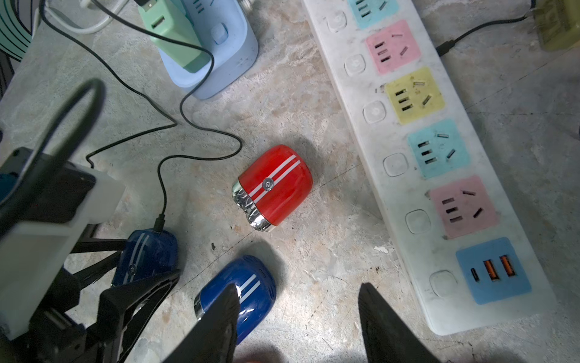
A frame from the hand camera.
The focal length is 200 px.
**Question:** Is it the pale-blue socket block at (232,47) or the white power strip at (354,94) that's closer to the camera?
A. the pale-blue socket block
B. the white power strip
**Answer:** B

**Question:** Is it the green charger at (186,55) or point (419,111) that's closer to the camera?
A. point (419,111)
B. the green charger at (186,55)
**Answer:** A

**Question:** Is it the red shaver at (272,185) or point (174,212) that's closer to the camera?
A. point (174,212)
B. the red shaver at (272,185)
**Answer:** B

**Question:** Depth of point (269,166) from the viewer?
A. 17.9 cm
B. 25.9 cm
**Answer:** A

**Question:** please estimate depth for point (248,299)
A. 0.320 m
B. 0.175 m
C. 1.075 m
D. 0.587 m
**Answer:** B

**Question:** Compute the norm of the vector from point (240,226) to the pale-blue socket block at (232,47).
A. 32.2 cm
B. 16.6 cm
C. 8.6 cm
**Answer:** B

